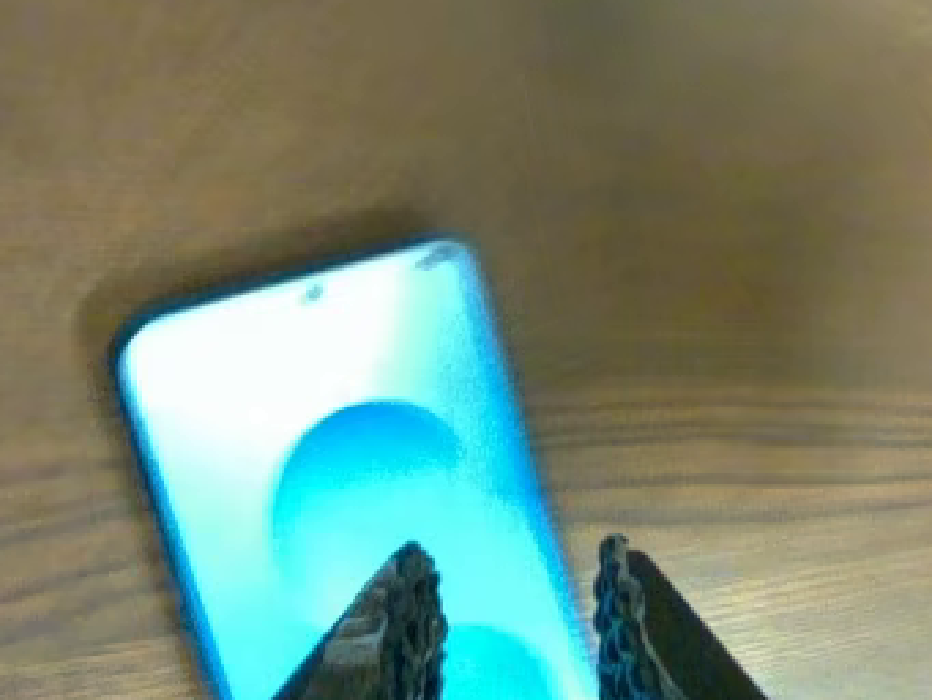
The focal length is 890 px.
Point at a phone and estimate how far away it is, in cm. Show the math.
Location: (315, 389)
Edges: (183, 597), (540, 494)
Size in pixels = √((540 - 183)² + (597 - 494)²) = 372 px
Physical size ≈ 7.2 cm
Depth = focal length · physical size / size in pixels = 890 · 7.2 / 372 = 17.2 cm
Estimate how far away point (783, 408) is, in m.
0.251
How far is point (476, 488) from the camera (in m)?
0.181
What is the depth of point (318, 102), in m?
0.183
